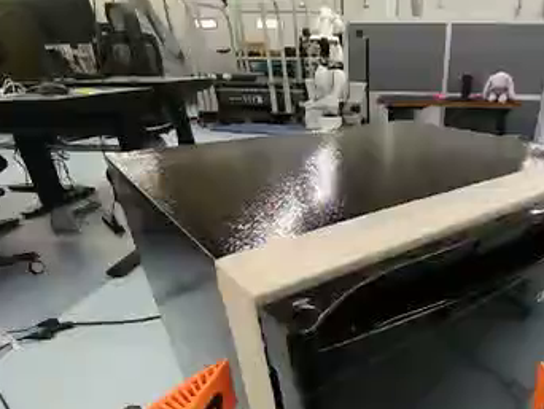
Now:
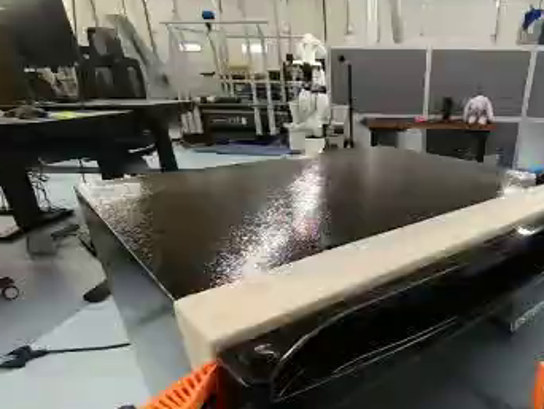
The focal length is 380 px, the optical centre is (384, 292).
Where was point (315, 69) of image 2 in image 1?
[332, 44]
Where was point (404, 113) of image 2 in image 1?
[423, 91]
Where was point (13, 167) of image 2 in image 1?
[36, 144]
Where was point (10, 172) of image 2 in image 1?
[33, 149]
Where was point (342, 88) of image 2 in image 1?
[360, 64]
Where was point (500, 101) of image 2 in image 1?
[521, 77]
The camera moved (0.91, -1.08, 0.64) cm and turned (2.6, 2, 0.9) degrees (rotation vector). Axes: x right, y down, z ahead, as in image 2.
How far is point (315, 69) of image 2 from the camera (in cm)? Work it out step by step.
Same point in image 1: (332, 44)
Lens distortion: small
Corrected for the turn = (332, 44) rotated by (-2.6, -2, -0.9) degrees = (316, 68)
Disparity in x = 316 - 315 = 1 px, too small to triangulate
Depth by eye ≈ 242.1 cm
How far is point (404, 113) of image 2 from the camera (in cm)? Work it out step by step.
Same point in image 1: (423, 91)
Lens distortion: small
Corrected for the turn = (423, 91) rotated by (-2.6, -2, -0.9) degrees = (406, 113)
Disparity in x = 406 - 404 = 2 px, too small to triangulate
Depth by eye ≈ 319.9 cm
